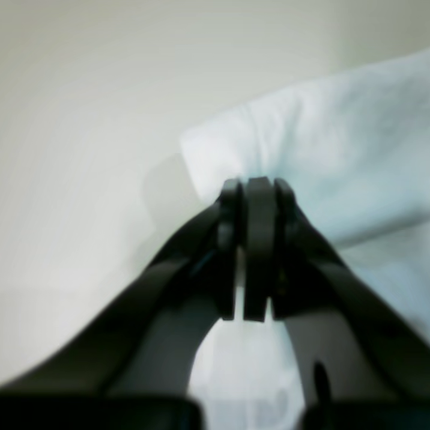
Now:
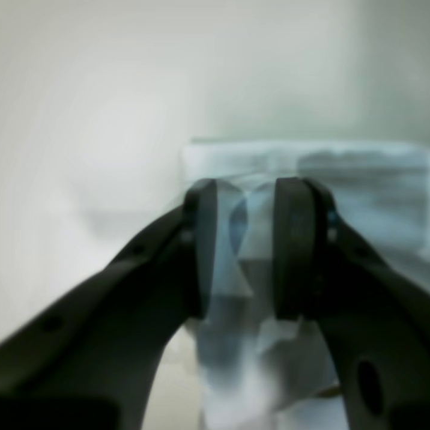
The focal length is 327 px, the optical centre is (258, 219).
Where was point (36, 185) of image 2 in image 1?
[81, 261]
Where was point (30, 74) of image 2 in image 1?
[107, 183]
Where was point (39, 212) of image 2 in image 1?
[75, 282]
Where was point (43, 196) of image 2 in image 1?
[84, 269]
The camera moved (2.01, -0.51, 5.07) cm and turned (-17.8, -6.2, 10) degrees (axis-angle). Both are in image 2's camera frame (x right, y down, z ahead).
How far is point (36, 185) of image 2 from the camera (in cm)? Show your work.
Match in image 1: (81, 261)
Lens distortion: small
With the camera's turn undone = (81, 261) rotated by (17.8, 6.2, -10) degrees = (126, 185)
Shift in x = 126 − 36 = 90 px
Pixels from centre = 126 − 258 = -132 px
Depth = (focal length × move right − pixels from centre × move ahead) / shift = (327 × 2.01 − (-132) × 5.07) / 90 = (657.27 − (-669.24)) / 90 = 1326.51 / 90 = 14.7 cm
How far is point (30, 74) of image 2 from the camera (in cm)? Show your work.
Match in image 1: (107, 183)
Lens distortion: small
With the camera's turn undone = (107, 183) rotated by (17.8, 6.2, -10) degrees = (126, 103)
Shift in x = 126 − 30 = 96 px
Pixels from centre = 126 − 258 = -132 px
Depth = (focal length × move right − pixels from centre × move ahead) / shift = (327 × 2.01 − (-132) × 5.07) / 96 = (657.27 − (-669.24)) / 96 = 1326.51 / 96 = 13.8 cm
